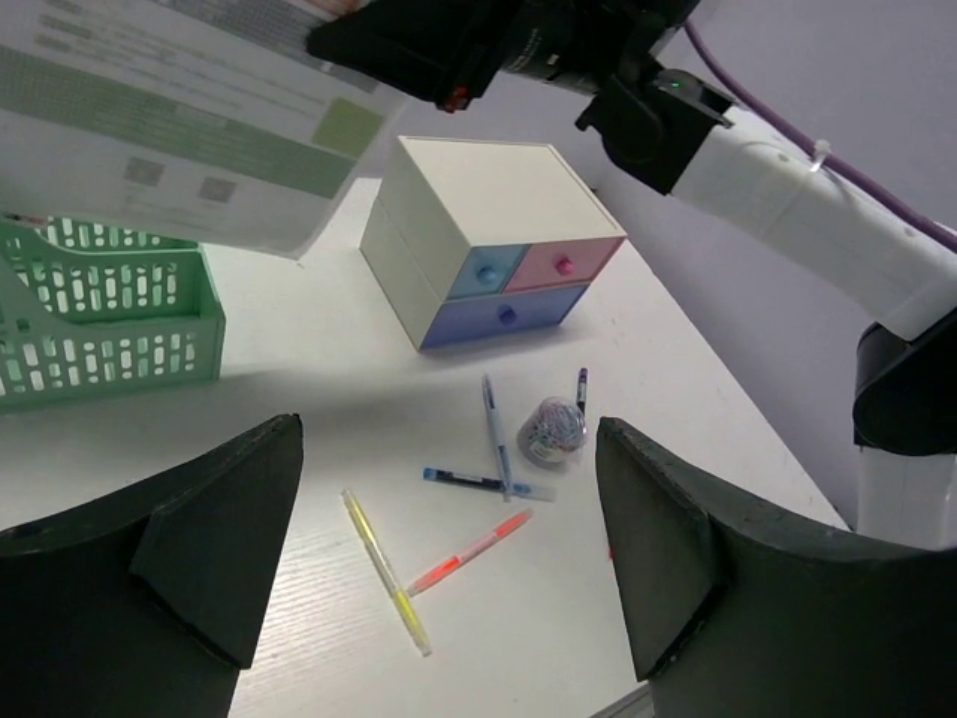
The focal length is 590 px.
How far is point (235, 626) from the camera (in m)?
0.11
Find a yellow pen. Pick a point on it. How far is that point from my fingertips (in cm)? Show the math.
Where the fingertips would meet: at (446, 430), depth ≈ 14.9 cm
Yellow pen: at (356, 515), depth ≈ 51.2 cm
Forward = object depth − fingertip depth = 51.2 − 14.9 = 36.3 cm
Right of the fingertips ≈ -9.1 cm
Down from the fingertips ≈ 11.5 cm
Distance = √(forward² + right² + down²) = √(36.3² + (-9.1)² + 11.5²) = 39.2 cm
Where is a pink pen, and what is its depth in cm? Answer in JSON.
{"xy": [510, 524], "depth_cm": 56.8}
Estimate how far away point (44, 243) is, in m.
0.44
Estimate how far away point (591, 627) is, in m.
0.54
